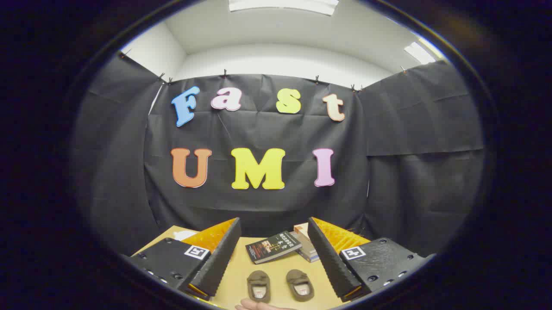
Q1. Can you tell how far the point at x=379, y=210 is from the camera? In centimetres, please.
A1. About 80.3 cm.

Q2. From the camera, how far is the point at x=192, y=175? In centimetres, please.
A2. Close to 81.9 cm.

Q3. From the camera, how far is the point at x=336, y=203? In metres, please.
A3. It's roughly 0.946 m from the lens.

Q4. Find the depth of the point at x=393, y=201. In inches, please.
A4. Looks like 27.7 in.

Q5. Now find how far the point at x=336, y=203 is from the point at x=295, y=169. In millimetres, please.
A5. About 450 mm apart.

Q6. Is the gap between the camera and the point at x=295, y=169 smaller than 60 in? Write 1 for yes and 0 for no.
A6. 1

